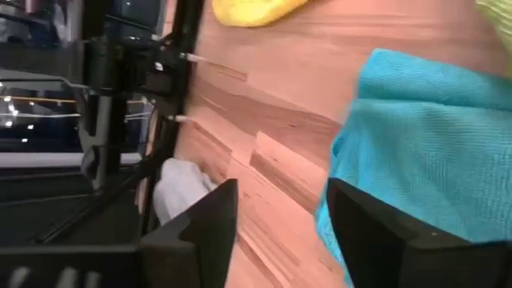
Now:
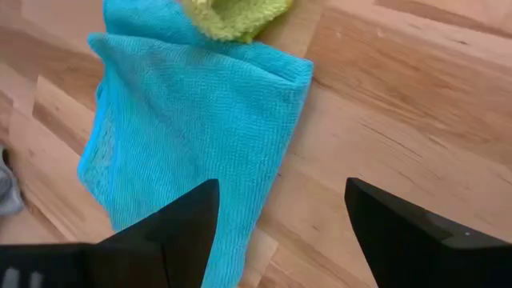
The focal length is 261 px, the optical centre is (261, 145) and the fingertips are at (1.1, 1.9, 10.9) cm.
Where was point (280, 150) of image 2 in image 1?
out of view
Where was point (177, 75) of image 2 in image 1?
[475, 140]
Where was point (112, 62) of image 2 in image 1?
[368, 125]
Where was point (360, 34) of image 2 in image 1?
out of view
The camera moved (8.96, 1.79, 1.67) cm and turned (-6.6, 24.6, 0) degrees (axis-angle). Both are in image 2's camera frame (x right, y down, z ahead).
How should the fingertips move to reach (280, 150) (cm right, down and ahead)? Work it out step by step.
Match in image 1: out of view, so can't triangulate
Depth ≈ 12.9 cm
Right of the camera = (x − centre x) × depth ÷ focal length = (280 − 261) × 12.9 ÷ 261 = 0.9 cm
Down from the camera = (y − centre y) × depth ÷ focal length = (150 − 145) × 12.9 ÷ 261 = 0.2 cm
Offset = (right, down, depth) − fingertips = (0.9, 0.2, 12.9) − (1.1, 1.9, 10.9) = (-0.2, -1.7, 2.0) cm
Between the fingers? no
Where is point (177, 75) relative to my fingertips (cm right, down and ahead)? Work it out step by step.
Match in image 1: (475, 140)
Lens distortion: small
Corrected for the turn = (475, 140) rotated by (6.6, -24.6, 0) degrees = (331, 113)
Parallax in x = 331 − 177 = 154 px
Pixels from centre = 331 − 261 = 70 px
Depth = (focal length × move right − pixels from centre × move ahead) ÷ parallax = (261 × 8.96 − 70 × 1.67) ÷ 154 = (2338.56 − 116.9) ÷ 154 = 2221.66 ÷ 154 = 14.4 cm
Right of the camera = (x − centre x) × depth ÷ focal length = (177 − 261) × 14.4 ÷ 261 = -4.6 cm
Down from the camera = (y − centre y) × depth ÷ focal length = (75 − 145) × 14.4 ÷ 261 = -3.9 cm
Offset = (right, down, depth) − fingertips = (-4.6, -3.9, 14.4) − (1.1, 1.9, 10.9) = (-5.7, -5.8, 3.5) cm
Between the fingers? no
